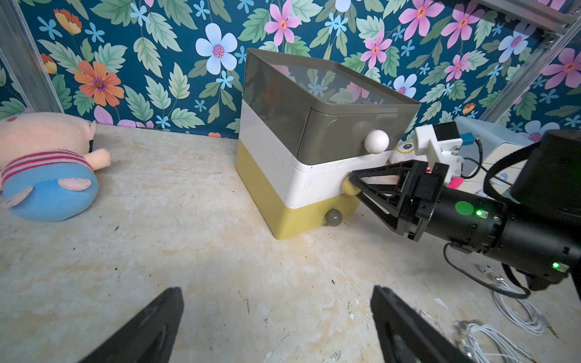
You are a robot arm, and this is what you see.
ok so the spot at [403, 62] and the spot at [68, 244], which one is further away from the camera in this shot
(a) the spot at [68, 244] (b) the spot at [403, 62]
b
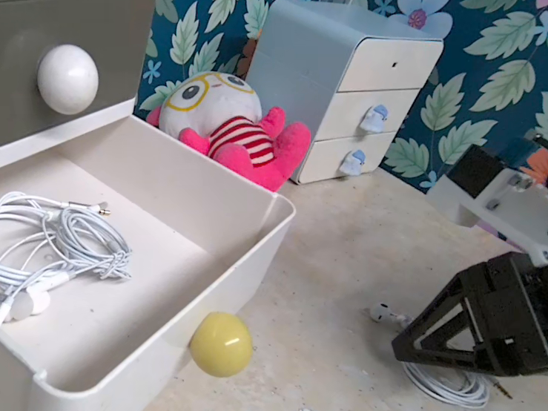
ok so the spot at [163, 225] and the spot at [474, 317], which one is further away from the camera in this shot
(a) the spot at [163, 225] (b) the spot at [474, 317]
b
